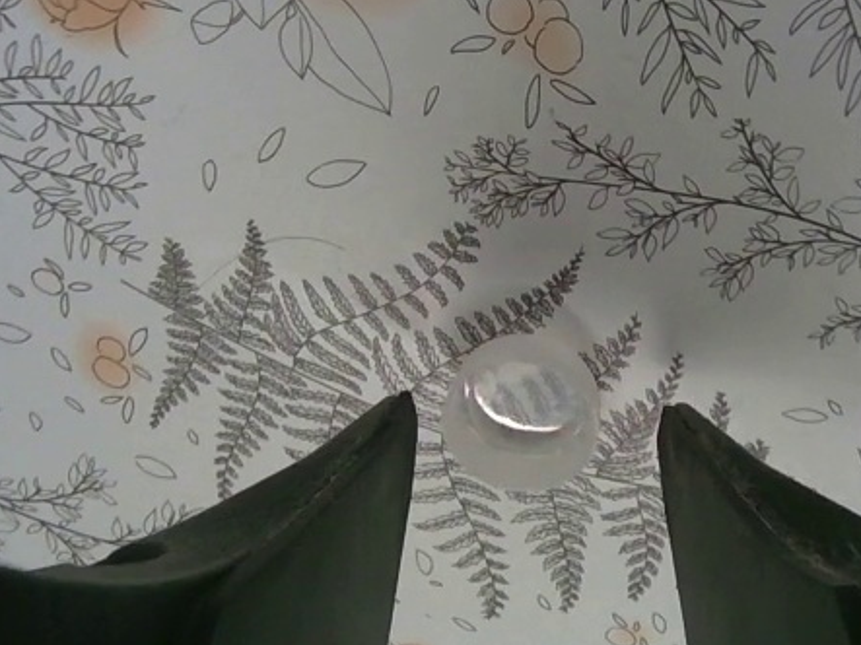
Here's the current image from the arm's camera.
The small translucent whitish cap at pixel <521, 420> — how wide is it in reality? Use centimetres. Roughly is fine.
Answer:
3 centimetres
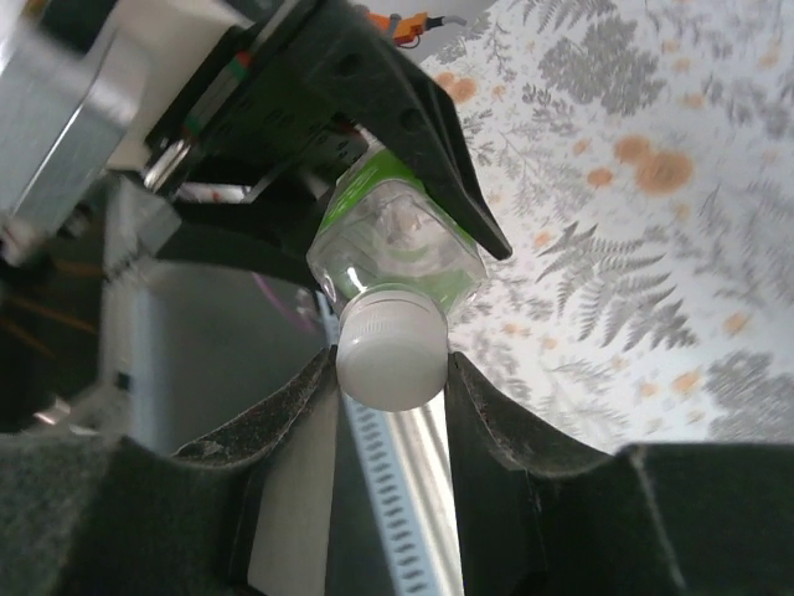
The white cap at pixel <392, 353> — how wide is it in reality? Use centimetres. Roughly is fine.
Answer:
3 centimetres
